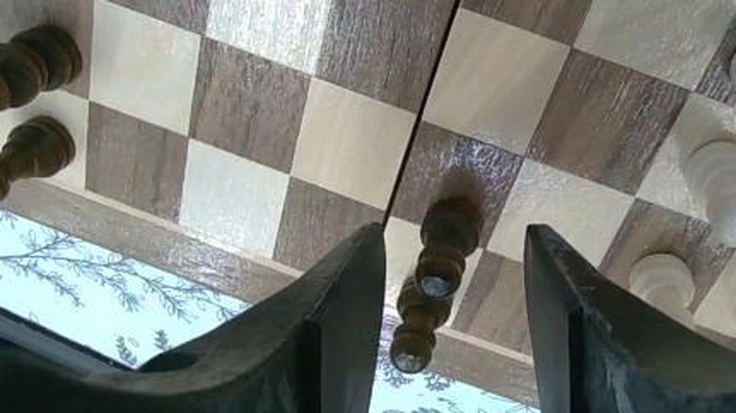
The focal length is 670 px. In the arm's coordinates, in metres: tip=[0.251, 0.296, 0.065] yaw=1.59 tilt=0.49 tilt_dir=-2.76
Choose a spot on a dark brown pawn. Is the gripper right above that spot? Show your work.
Dark brown pawn: pixel (38, 149)
Where the gripper would land: (471, 187)
Offset right in the image ≈ -0.119 m
Offset up in the image ≈ 0.007 m
Image right, in the arm's axes = (cos(yaw), sin(yaw)) = (cos(1.59), sin(1.59)) = (-0.019, 1.000)
Image up, in the arm's axes = (-sin(yaw), cos(yaw)) = (-1.000, -0.019)
Move = offset right * image right + offset up * image up = -0.119 * (-0.019, 1.000) + 0.007 * (-1.000, -0.019) = (-0.005, -0.119) m
Target = tip + move = (0.251, 0.296) + (-0.005, -0.119) = (0.246, 0.177) m
Length of the move = sqrt((-0.005)^2 + (-0.119)^2) = 0.119 m
Lined up (within 0.02 m)? 0.119 >= 0.02, so no
